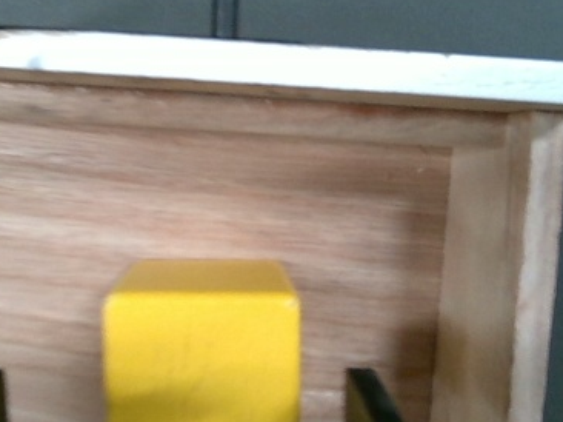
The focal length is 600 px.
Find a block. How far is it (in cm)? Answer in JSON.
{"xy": [202, 371], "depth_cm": 14.4}
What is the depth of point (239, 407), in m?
0.144
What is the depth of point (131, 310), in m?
0.143
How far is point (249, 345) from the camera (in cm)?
14.3
